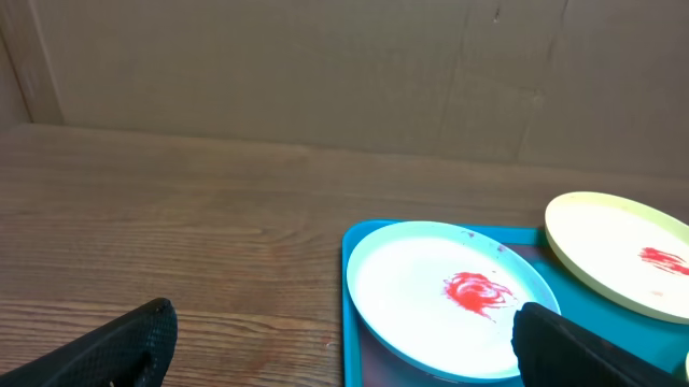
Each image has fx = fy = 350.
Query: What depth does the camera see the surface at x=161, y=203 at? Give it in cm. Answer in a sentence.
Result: The surface at x=161, y=203 lies at roughly 42.9 cm from the camera.
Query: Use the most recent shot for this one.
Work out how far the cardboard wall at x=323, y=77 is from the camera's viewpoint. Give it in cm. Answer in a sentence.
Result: The cardboard wall at x=323, y=77 has a depth from the camera of 57.3 cm.
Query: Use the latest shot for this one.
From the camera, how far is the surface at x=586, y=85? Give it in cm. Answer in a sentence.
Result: The surface at x=586, y=85 has a depth from the camera of 57.1 cm.
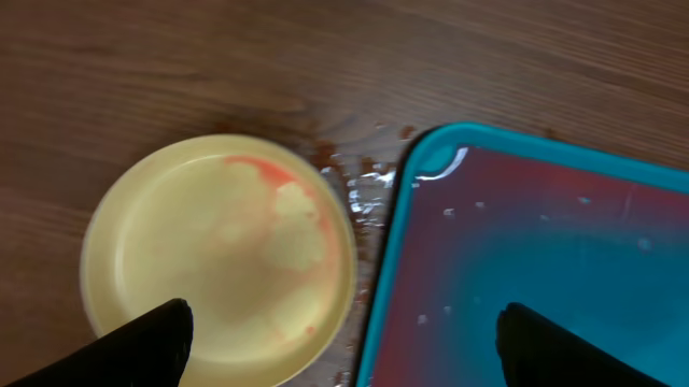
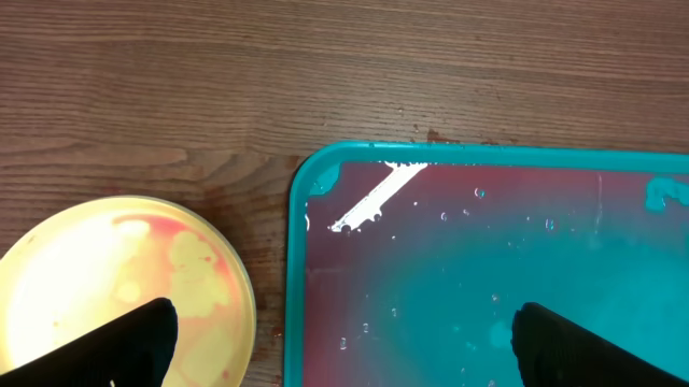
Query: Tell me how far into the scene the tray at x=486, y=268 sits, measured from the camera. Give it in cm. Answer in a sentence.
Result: The tray at x=486, y=268 lies at roughly 30.1 cm from the camera.
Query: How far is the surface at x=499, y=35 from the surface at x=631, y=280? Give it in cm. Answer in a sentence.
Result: The actual distance between the surface at x=499, y=35 and the surface at x=631, y=280 is close to 25.1 cm.
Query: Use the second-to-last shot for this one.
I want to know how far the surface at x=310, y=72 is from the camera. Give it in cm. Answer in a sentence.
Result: The distance between the lens and the surface at x=310, y=72 is 27.8 cm.
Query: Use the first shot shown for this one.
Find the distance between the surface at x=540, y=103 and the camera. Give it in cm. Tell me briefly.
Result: The surface at x=540, y=103 is at a depth of 58.7 cm.
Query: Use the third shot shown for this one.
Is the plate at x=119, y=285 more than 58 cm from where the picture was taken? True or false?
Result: false
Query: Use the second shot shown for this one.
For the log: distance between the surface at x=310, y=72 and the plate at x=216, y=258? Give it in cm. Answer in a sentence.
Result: Taking depth into account, the surface at x=310, y=72 and the plate at x=216, y=258 are 16.4 cm apart.
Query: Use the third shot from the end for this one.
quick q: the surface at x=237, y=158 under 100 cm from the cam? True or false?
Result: true
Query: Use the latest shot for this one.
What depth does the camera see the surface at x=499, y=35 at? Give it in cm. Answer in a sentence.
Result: The surface at x=499, y=35 appears at a camera distance of 31.4 cm.
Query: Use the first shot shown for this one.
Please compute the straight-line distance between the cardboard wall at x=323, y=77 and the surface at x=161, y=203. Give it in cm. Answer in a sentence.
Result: A string stretched from the cardboard wall at x=323, y=77 to the surface at x=161, y=203 would measure 31.4 cm.
